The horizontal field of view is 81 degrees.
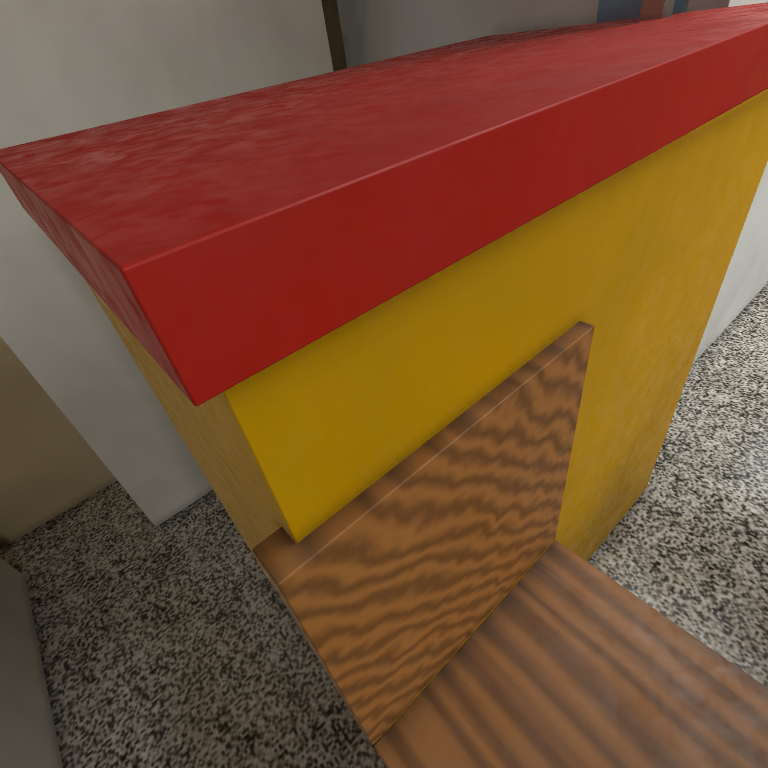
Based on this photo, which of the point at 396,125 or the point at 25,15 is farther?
the point at 25,15

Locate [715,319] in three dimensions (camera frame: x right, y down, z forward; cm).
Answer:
(132.2, -25.7, 177.5)

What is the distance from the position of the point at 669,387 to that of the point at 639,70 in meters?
0.848

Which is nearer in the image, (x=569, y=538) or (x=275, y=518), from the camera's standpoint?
(x=275, y=518)

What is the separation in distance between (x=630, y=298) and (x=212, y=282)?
62.1 centimetres

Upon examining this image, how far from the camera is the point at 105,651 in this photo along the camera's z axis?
49.76 inches

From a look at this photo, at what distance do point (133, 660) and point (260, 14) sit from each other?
1.763 meters

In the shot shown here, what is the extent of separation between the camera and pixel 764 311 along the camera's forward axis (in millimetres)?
2040

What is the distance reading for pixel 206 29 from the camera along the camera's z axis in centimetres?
108.8

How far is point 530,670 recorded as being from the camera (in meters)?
0.690

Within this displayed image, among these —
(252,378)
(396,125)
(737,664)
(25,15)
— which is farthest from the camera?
(737,664)

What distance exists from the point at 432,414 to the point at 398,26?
140.8 cm

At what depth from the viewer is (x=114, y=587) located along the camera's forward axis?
141.6 centimetres

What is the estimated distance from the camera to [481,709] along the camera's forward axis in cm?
66.1

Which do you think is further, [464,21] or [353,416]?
[464,21]

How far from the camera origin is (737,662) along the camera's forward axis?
103.9 centimetres

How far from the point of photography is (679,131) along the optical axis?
1.580ft

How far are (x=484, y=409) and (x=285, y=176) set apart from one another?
295 mm

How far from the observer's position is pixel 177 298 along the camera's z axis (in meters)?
0.207

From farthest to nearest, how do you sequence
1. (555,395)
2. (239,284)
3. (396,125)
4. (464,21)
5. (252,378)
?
(464,21) > (555,395) > (396,125) > (252,378) > (239,284)

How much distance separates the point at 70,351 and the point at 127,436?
318 mm

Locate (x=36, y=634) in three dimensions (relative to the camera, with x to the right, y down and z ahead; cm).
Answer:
(-103.9, 74.9, 133.0)

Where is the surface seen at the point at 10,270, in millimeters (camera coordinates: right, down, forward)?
(-865, -263, 1031)
